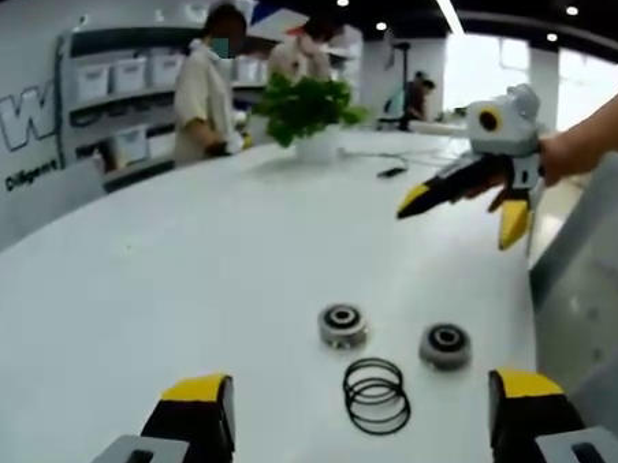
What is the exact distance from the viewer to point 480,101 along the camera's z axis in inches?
9.67

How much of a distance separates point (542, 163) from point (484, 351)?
22.1 centimetres

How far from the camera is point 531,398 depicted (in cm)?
6.6

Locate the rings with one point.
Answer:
(375, 395)

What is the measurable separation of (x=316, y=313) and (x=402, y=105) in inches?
85.69

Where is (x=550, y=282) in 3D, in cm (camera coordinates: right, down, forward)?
(29.7, 6.2, 26.6)

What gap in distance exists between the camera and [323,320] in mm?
237

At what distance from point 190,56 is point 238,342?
137.2cm

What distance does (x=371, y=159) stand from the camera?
96.2 centimetres

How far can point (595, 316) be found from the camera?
17.3cm

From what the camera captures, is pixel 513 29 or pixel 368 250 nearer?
pixel 368 250

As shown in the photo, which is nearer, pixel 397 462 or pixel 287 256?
pixel 397 462

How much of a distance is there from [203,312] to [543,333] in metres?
0.383

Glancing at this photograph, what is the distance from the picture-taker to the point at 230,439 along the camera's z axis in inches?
3.21

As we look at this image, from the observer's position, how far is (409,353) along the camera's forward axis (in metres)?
0.213

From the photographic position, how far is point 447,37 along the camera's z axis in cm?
370.1

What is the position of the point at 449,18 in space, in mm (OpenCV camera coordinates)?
(1969, -3358, 3200)

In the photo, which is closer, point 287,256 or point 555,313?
point 555,313
